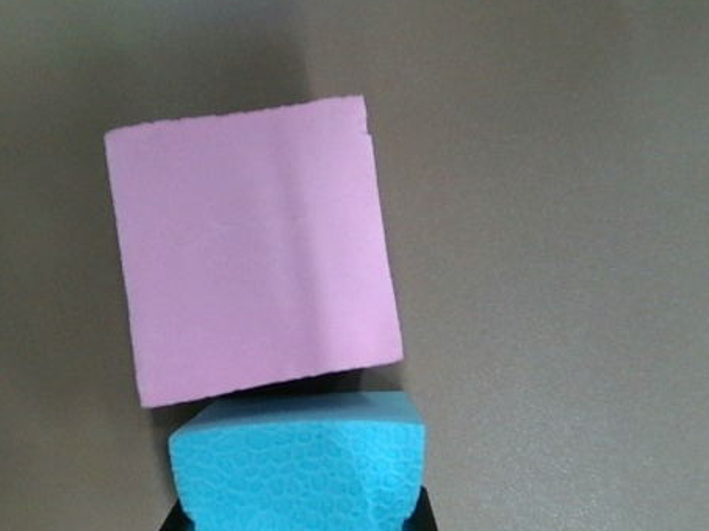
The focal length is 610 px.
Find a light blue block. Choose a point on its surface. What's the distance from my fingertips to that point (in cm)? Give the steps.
Where the fingertips would meet: at (305, 516), depth: about 16.4 cm
Light blue block: at (298, 487), depth: about 13.1 cm
Ahead = object depth - fingertip depth = 13.1 - 16.4 = -3.3 cm
Right of the fingertips: about 0.1 cm
Down from the fingertips: about -1.8 cm
Distance = sqrt(ahead^2 + right^2 + down^2) = sqrt((-3.3)^2 + 0.1^2 + (-1.8)^2) = 3.8 cm
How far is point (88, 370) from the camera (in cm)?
20.1
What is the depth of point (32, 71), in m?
0.206
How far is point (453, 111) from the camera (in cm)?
20.0
